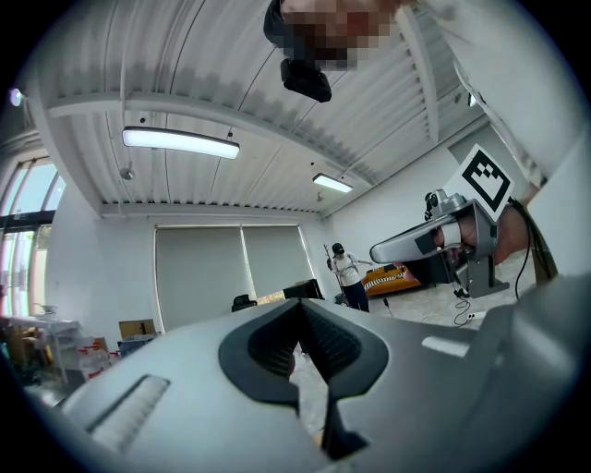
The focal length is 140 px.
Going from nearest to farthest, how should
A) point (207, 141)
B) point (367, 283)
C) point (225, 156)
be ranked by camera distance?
point (207, 141)
point (225, 156)
point (367, 283)

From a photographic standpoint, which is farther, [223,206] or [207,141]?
[223,206]

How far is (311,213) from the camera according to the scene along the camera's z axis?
4240 millimetres

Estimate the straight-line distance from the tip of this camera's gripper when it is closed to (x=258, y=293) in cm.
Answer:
284.6

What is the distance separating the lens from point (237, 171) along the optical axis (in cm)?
189.7

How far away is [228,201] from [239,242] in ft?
2.840

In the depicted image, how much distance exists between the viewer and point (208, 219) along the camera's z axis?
96.89 inches

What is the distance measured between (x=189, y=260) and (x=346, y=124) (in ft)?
10.767

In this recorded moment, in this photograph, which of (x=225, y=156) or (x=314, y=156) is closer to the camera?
(x=225, y=156)

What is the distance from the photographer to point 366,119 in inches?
60.16

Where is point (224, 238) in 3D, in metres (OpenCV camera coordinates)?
(-1.459, 0.134, 2.632)

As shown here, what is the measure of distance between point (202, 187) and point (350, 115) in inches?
94.52

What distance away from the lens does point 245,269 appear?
2641 mm

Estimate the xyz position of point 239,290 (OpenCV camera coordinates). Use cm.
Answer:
(-108.2, 110.6, 240.8)

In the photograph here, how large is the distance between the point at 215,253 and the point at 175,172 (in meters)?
1.556

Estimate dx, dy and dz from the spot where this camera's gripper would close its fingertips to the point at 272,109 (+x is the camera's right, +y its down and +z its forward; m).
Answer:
(-0.266, -1.376, 1.087)

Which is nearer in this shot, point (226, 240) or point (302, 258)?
point (226, 240)

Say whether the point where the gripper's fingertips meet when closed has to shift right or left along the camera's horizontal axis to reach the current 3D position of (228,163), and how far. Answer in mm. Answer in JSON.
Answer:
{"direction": "left", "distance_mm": 955}

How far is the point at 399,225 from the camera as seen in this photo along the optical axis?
114.88 inches

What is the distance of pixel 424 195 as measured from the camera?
2.455m

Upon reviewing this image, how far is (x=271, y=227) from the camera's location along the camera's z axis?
346.2 centimetres

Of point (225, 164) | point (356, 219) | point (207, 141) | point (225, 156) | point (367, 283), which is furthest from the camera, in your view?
point (356, 219)

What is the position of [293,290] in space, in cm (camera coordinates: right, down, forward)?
(-5.0, 80.8, 183.5)

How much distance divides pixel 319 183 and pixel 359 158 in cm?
100.0

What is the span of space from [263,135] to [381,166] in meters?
2.757

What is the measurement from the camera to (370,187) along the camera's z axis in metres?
3.161

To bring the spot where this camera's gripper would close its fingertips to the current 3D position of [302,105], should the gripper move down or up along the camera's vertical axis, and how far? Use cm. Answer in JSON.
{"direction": "up", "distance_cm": 146.2}
